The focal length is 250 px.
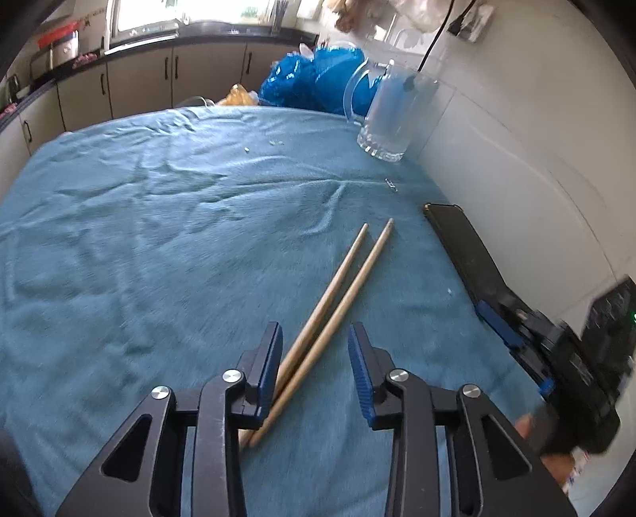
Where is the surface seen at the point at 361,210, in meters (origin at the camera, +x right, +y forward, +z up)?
(0.048, 0.249, 0.059)

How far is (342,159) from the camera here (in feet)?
0.981

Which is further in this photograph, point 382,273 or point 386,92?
point 386,92

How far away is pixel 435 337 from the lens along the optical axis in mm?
188

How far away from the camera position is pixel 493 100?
277mm

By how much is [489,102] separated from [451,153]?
0.148m

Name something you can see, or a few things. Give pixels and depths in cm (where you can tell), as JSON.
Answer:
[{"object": "blue plastic bag", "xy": [314, 80], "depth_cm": 46.6}, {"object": "clear glass mug", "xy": [394, 115]}, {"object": "blue towel", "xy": [159, 239], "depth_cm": 16.7}]

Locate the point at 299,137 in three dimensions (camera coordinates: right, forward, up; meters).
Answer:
(-0.023, 0.305, 0.178)

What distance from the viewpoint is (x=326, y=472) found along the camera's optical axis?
0.364 feet

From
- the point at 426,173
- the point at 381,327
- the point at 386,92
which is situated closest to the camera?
the point at 381,327

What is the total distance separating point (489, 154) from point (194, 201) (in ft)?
1.538

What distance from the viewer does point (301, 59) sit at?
46.9 centimetres

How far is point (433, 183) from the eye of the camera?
1.124ft

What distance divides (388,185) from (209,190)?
214 millimetres

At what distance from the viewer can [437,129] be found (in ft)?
1.390

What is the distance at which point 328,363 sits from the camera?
0.505 ft

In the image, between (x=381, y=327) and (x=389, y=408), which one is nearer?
(x=389, y=408)

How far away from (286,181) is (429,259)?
17.1 cm
